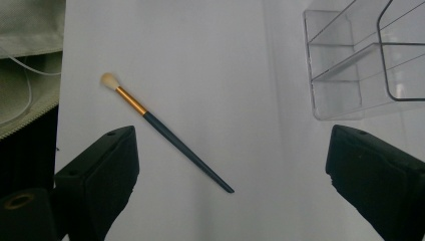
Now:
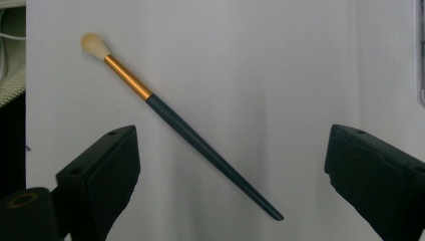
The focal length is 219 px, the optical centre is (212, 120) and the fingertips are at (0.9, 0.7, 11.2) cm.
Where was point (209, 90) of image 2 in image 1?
[185, 109]
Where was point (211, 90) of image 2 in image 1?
[187, 109]
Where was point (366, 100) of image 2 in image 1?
[283, 115]
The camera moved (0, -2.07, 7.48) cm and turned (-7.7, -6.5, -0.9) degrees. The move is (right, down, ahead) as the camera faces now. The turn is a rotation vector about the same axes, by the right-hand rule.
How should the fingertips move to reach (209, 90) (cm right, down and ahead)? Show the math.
In image 1: (185, 109)
Lens distortion: small
With the camera's turn undone = (185, 109) rotated by (7.7, 6.5, 0.9) degrees = (210, 79)
Shift in y = 79 - 90 = -11 px
Pixels from centre = 79 - 120 = -41 px
Depth = (focal length * move down - pixels from centre * move ahead) / shift = (219 * (-2.07) - (-41) * 7.48) / (-11) = (-453.33 - (-306.68)) / (-11) = -146.65 / (-11) = 13.3 cm
Right of the camera = (x - centre x) * depth / focal length = (209 - 212) * 13.3 / 219 = -0.2 cm
Down from the camera = (y - centre y) * depth / focal length = (90 - 120) * 13.3 / 219 = -1.8 cm
From the fingertips = (right, down, depth) - fingertips = (-0.2, -1.8, 13.3) - (0.9, 0.7, 11.2) = (-1.1, -2.5, 2.1) cm
Between the fingers? no
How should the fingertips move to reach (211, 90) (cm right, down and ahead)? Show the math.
In image 1: (187, 109)
Lens distortion: small
With the camera's turn undone = (187, 109) rotated by (7.7, 6.5, 0.9) degrees = (212, 79)
Shift in y = 79 - 90 = -11 px
Pixels from centre = 79 - 120 = -41 px
Depth = (focal length * move down - pixels from centre * move ahead) / shift = (219 * (-2.07) - (-41) * 7.48) / (-11) = (-453.33 - (-306.68)) / (-11) = -146.65 / (-11) = 13.3 cm
Right of the camera = (x - centre x) * depth / focal length = (211 - 212) * 13.3 / 219 = -0.1 cm
Down from the camera = (y - centre y) * depth / focal length = (90 - 120) * 13.3 / 219 = -1.8 cm
From the fingertips = (right, down, depth) - fingertips = (-0.1, -1.8, 13.3) - (0.9, 0.7, 11.2) = (-1.0, -2.5, 2.1) cm
Between the fingers? no
